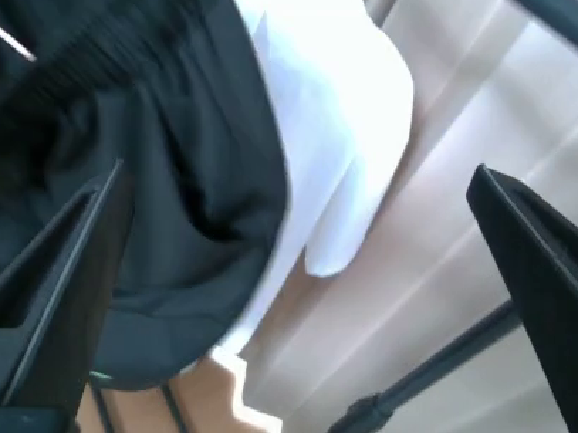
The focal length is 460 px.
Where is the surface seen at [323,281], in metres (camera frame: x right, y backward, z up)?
(0.064, -0.901, -0.127)

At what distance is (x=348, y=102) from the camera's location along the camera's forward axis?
0.609 m

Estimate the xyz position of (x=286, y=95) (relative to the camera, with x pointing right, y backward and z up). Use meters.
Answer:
(-0.005, -0.625, 0.165)

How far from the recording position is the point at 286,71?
0.596 meters

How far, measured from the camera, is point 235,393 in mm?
1230

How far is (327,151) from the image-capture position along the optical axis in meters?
0.650

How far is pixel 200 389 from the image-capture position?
47.00 inches

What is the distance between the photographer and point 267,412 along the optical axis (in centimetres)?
123.2

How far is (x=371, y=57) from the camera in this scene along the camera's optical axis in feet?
1.915

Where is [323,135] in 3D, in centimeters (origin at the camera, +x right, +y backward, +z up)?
(4.6, -64.3, 11.3)

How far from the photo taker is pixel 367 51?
580mm

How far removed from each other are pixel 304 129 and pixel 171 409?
854 millimetres

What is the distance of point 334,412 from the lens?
0.998 m
